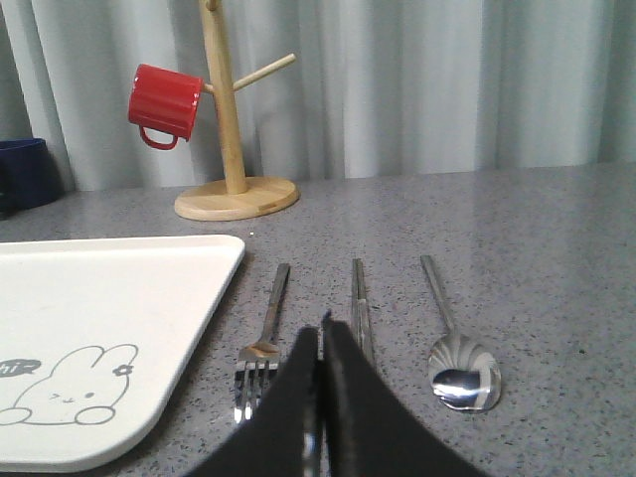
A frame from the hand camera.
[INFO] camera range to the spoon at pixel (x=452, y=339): 0.29m
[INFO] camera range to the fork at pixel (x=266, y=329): 0.32m
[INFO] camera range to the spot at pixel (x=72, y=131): 0.68m
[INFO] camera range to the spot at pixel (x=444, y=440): 0.23m
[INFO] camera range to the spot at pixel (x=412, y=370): 0.28m
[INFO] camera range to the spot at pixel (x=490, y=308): 0.33m
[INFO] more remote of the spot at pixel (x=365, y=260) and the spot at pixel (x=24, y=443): the spot at pixel (x=365, y=260)
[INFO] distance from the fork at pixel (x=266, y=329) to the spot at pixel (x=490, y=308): 0.15m
